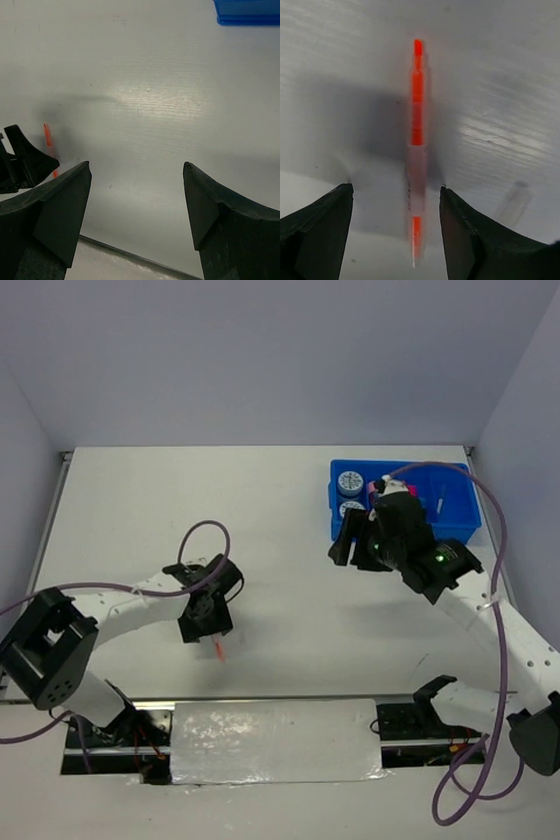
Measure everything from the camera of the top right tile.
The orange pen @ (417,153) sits 1 inch from the gripper's fingertips.
